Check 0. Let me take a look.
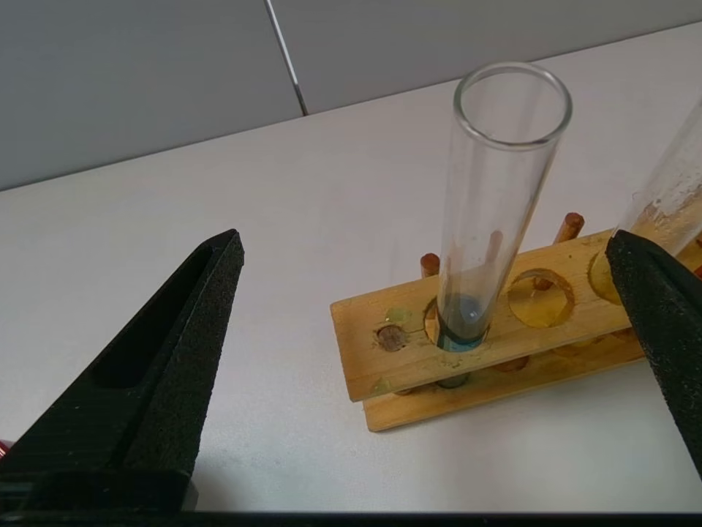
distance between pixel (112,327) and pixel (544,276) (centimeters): 24.4
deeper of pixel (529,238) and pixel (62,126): pixel (62,126)
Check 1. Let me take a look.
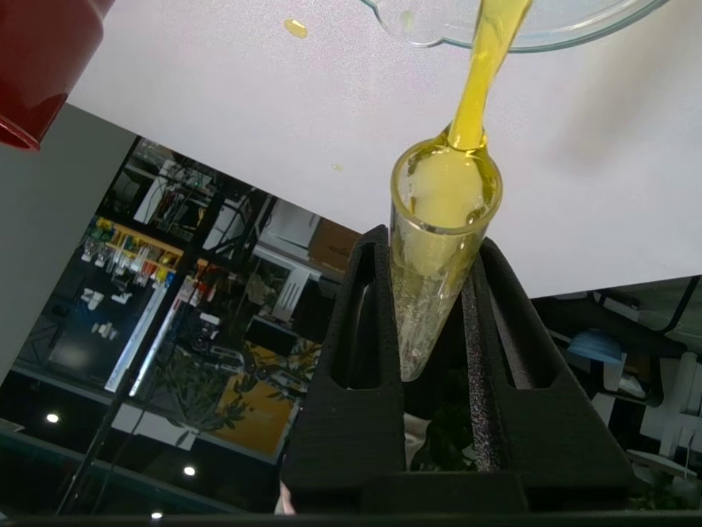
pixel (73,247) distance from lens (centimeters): 85.1
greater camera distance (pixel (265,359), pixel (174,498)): pixel (174,498)
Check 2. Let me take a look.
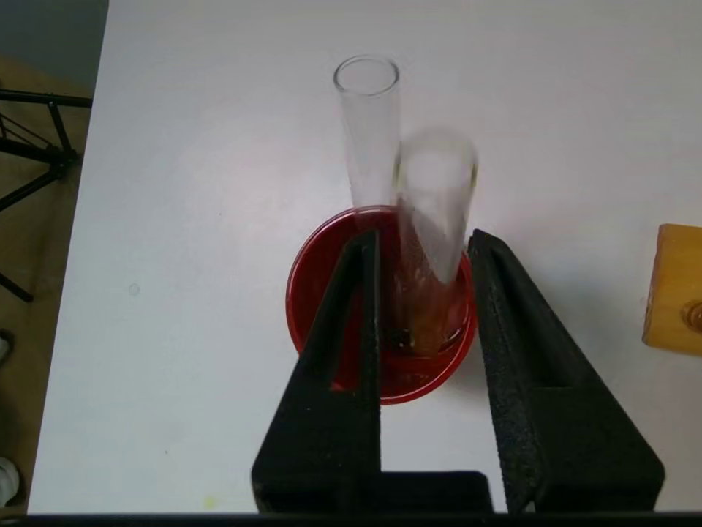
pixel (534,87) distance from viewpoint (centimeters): 26.5
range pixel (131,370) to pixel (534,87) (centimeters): 32.7
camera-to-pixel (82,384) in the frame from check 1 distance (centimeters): 373.4
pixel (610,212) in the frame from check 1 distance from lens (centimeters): 24.3
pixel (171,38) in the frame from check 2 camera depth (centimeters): 35.2
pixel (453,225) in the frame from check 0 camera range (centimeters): 10.2
